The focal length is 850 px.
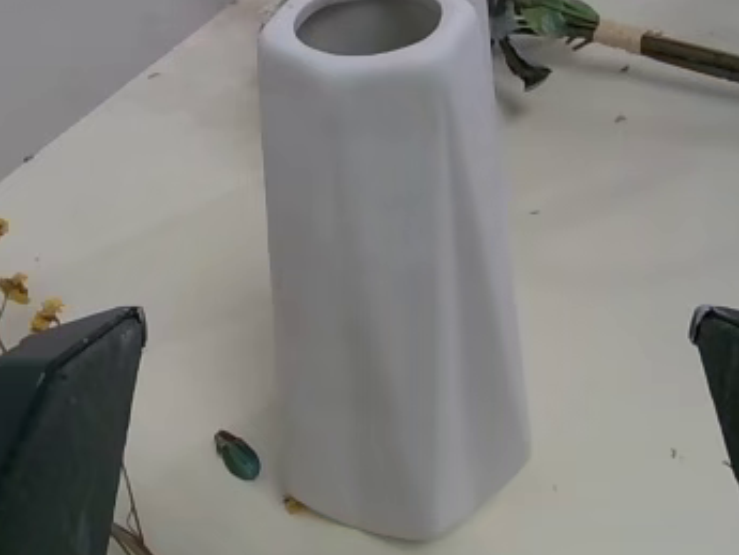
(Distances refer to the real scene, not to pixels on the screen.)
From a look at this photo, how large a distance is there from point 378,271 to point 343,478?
74 mm

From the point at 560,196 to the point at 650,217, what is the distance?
35mm

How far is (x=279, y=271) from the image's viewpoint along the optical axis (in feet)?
0.645

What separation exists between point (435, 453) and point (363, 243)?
2.72 inches

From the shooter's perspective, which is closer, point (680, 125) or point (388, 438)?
point (388, 438)

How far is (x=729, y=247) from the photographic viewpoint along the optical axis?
0.313 m

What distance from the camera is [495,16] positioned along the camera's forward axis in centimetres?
38.5

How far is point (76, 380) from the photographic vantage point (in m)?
0.080

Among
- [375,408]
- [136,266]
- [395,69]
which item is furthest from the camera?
[136,266]

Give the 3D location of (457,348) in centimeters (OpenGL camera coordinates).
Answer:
(2.1, -1.7, -20.2)

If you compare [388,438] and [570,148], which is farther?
[570,148]

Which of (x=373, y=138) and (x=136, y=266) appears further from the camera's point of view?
(x=136, y=266)

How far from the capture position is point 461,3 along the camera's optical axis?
0.168m

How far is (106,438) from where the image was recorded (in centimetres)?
8.8

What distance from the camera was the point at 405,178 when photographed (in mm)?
169

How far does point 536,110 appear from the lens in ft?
1.261

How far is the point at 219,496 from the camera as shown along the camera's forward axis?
0.255 meters

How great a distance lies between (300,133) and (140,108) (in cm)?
27.7

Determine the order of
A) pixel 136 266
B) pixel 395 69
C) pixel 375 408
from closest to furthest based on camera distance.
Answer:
1. pixel 395 69
2. pixel 375 408
3. pixel 136 266

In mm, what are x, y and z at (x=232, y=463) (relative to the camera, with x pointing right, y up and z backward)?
(-43, -58, -260)

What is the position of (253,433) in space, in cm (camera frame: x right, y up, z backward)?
(-3.7, -5.0, -26.9)

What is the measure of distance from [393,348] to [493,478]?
0.072m

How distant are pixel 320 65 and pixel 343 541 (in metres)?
0.142
